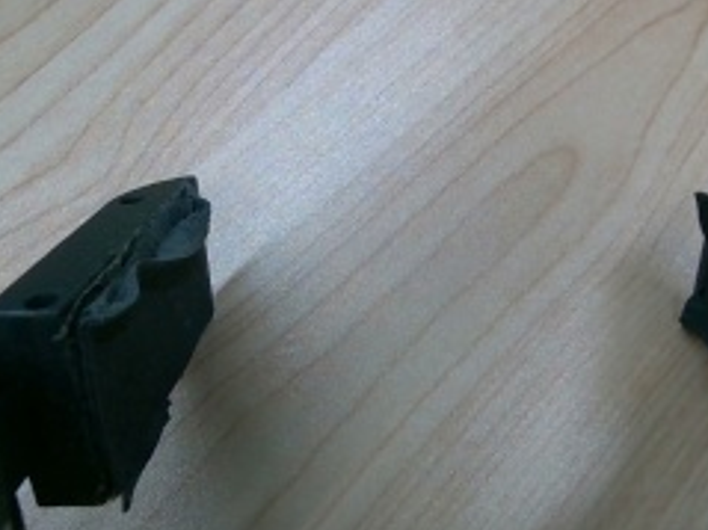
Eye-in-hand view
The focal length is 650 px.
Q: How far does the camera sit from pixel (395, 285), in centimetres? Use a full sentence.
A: The camera is separated from pixel (395, 285) by 10.3 centimetres.
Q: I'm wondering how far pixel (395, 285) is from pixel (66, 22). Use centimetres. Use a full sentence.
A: As the crow flies, pixel (66, 22) to pixel (395, 285) is 8.5 centimetres.
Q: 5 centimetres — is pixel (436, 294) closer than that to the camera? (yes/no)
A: No.
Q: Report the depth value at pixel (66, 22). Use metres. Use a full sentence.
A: Pixel (66, 22) is at a depth of 0.129 metres.
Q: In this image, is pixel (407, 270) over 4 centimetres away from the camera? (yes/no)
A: Yes.
